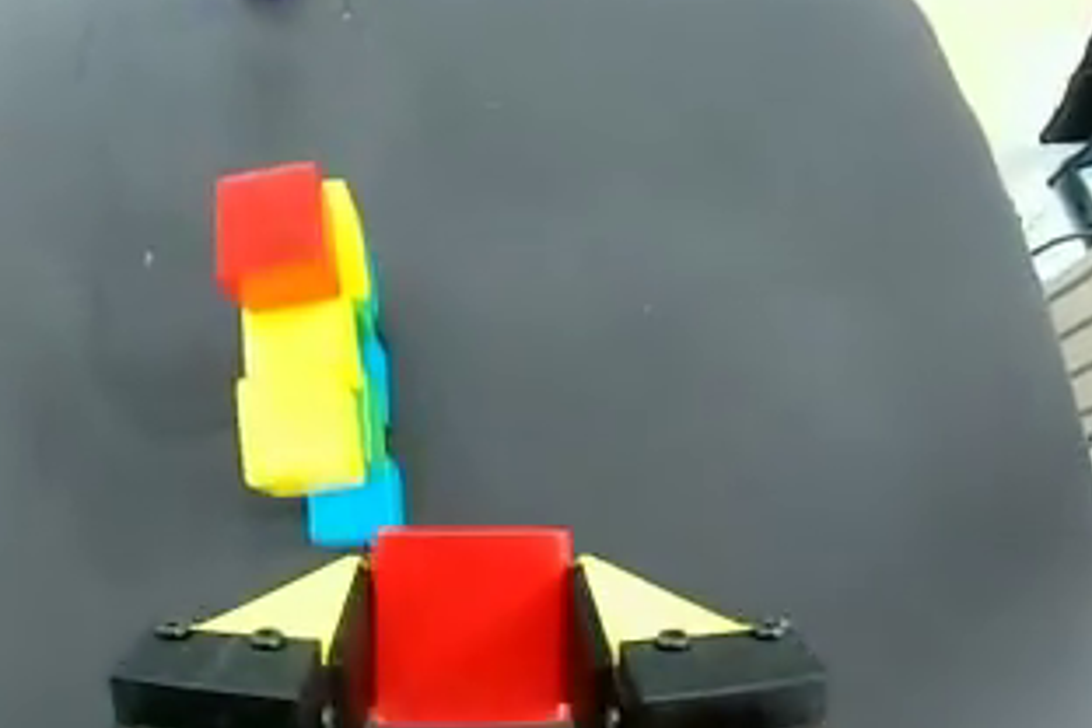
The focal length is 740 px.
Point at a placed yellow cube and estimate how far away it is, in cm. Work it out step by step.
Pixel: (299, 421)
Edge pixels: (294, 381), (307, 495)
Size in pixels = √((307 − 294)² + (495 − 381)²) = 115 px
True size ≈ 3.4 cm
Distance from the camera = focal length × true size ÷ size in pixels = 740 × 3.4 ÷ 115 = 21.9 cm
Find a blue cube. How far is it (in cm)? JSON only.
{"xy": [344, 516], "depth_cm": 25.0}
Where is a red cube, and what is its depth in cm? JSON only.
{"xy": [470, 603], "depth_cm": 10.6}
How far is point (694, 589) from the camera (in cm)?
26.1
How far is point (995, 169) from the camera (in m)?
0.33
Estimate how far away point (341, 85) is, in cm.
35.8
